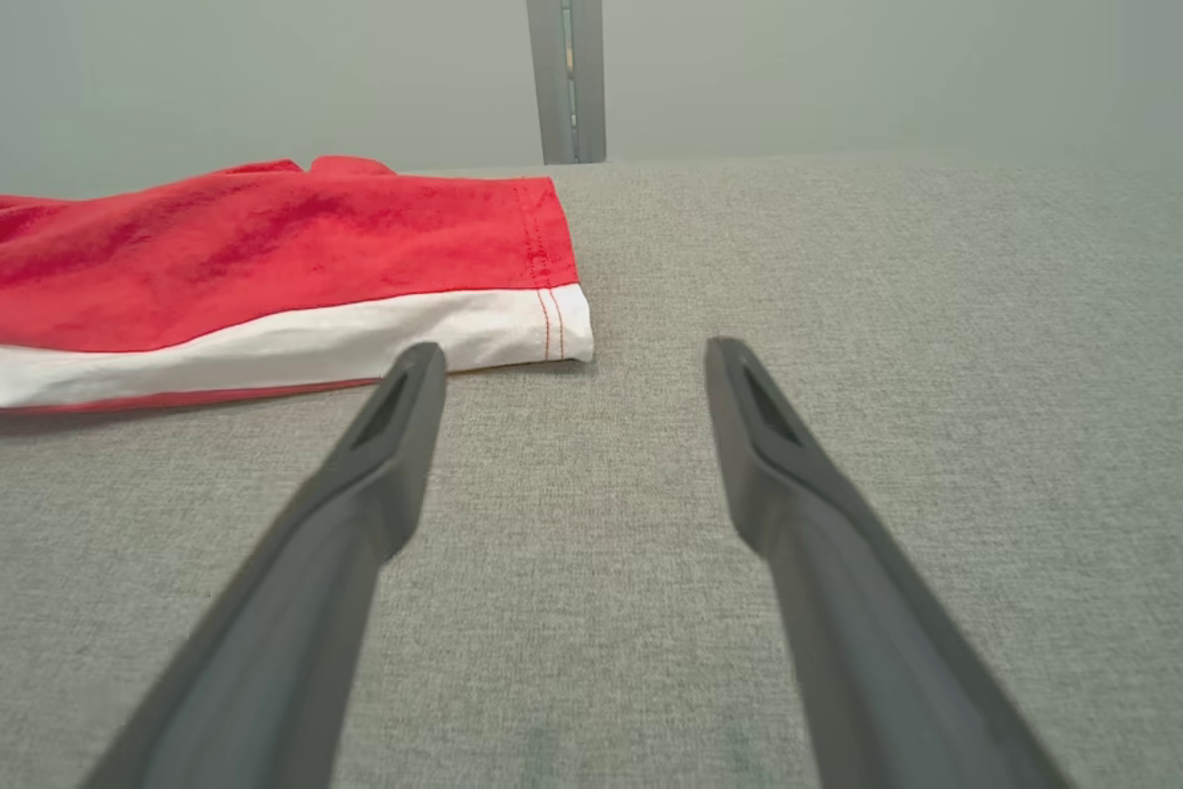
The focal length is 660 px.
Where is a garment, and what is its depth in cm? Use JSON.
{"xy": [246, 281], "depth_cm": 26.1}
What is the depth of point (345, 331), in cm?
24.7
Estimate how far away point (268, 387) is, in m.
0.26
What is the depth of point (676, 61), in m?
0.68
